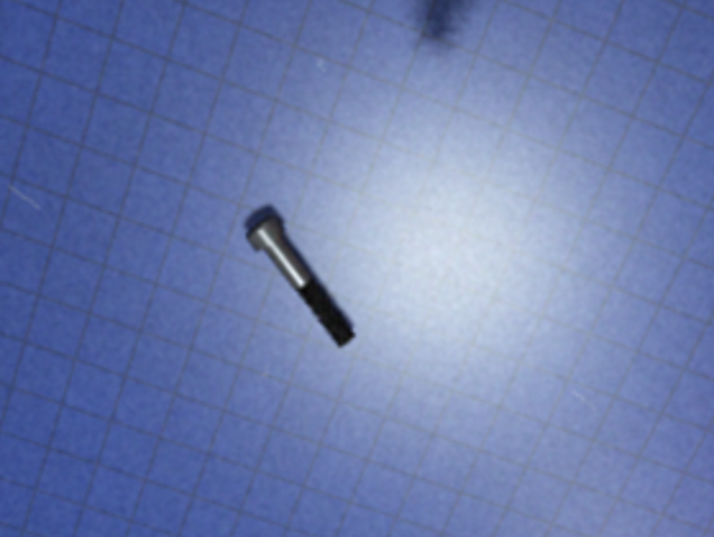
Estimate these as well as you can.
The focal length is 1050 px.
**Question:** What's the z-distance of the bolt at column 298, row 277 from the camera? No need to be exact. Spell it out.
**Answer:** Thirty-four centimetres.

**Question:** Depth of the spot at column 541, row 1 from the viewer? No need to be exact. Spell it out.
**Answer:** Thirty-three centimetres.

**Question:** Estimate the distance between the camera and the spot at column 625, row 223. No need to be exact. Spell it out.
**Answer:** Thirty-five centimetres.

**Question:** Along the viewing direction, how far away is the spot at column 374, row 361? No need to be exact. Spell it out.
**Answer:** Thirty-six centimetres.

**Question:** Compute the depth of the spot at column 262, row 129 in camera coordinates. No need to be exact. Spell it out.
**Answer:** Thirty-four centimetres.

**Question:** What's the depth to the spot at column 602, row 310? No need to be exact. Spell it out.
**Answer:** Thirty-six centimetres.

**Question:** Between the bolt at column 298, row 277 and the spot at column 541, row 1, what's the distance? No need to be exact. Spell it out.
**Answer:** Twelve centimetres.

